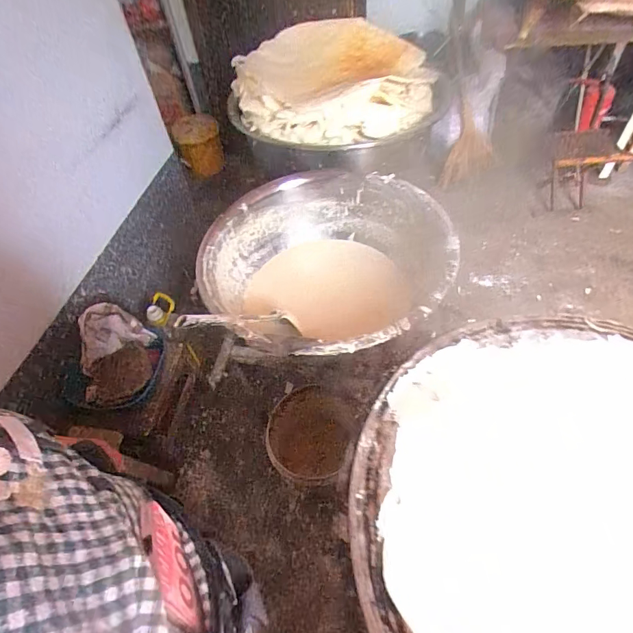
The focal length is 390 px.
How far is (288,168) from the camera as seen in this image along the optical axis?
1.177 metres

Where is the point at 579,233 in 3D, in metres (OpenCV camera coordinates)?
(1.176, -0.372, 1.737)

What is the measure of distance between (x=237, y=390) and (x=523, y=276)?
1.301 m

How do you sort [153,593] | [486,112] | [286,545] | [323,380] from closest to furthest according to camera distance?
[153,593]
[323,380]
[286,545]
[486,112]

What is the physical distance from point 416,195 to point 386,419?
61.1cm

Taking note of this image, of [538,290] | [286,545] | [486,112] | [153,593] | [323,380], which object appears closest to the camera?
[153,593]

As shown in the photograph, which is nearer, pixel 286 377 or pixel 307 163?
pixel 286 377

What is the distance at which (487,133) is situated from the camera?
1.897m

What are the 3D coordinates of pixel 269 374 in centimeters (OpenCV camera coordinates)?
(-11.8, 14.6, 98.0)

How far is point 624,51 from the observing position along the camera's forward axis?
1.597m

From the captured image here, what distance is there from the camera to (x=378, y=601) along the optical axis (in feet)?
1.414

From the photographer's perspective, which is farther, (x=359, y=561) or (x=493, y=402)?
(x=493, y=402)

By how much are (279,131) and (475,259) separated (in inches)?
42.85

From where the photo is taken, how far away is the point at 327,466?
1029 mm

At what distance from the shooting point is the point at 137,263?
4.647 feet

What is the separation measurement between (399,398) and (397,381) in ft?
0.083

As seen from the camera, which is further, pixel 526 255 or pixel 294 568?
pixel 526 255

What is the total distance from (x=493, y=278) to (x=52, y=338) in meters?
1.608

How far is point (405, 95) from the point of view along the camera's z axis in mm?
1015

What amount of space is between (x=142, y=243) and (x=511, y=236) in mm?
1570

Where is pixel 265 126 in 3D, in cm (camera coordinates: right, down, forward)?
(-13.8, -51.3, 105.0)

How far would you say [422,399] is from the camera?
0.581 meters

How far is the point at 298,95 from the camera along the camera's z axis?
107.1 centimetres
